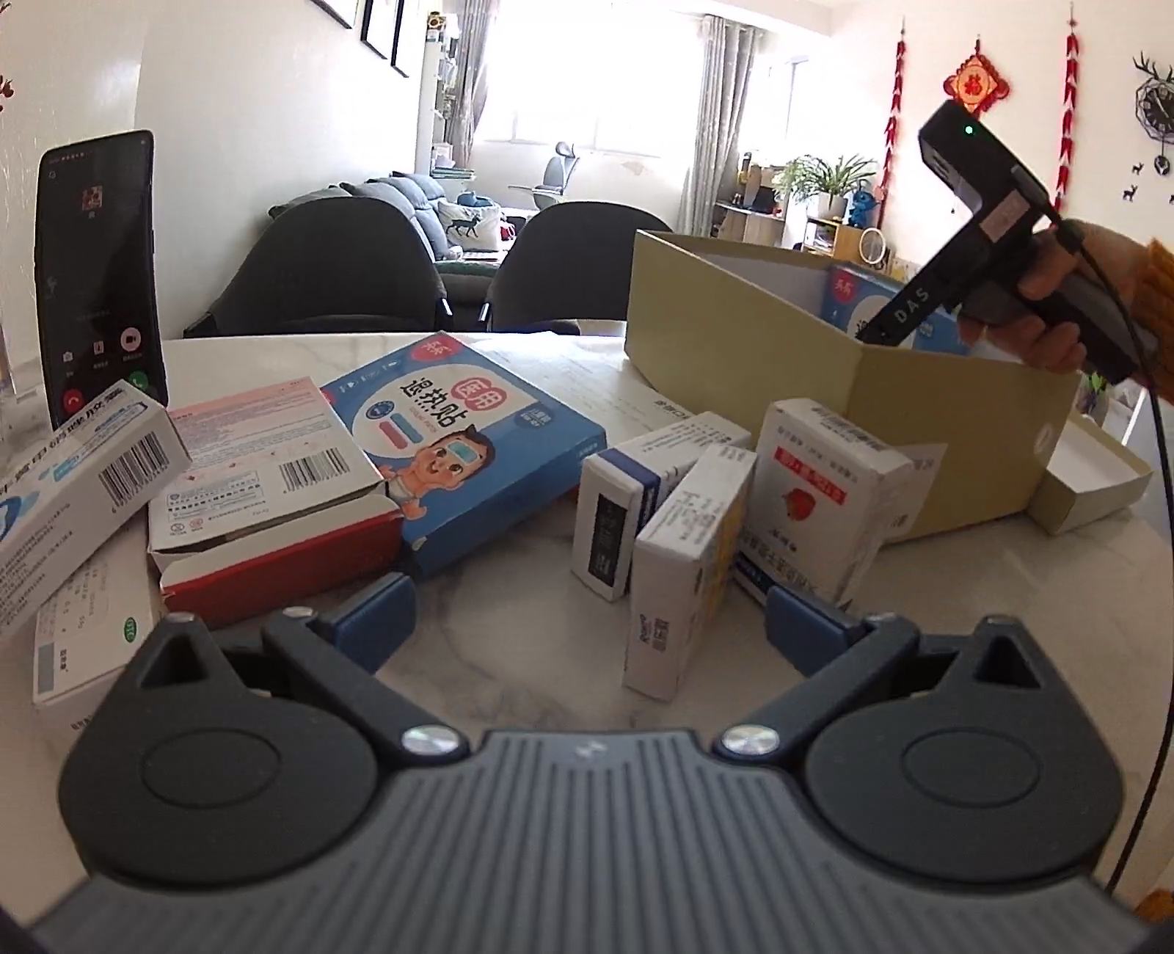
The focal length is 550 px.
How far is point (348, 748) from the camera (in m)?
0.054
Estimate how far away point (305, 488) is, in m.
0.196
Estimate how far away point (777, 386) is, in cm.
25.7
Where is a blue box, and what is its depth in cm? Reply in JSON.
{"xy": [470, 448], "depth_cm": 25.2}
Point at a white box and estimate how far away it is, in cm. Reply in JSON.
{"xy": [687, 548], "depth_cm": 14.8}
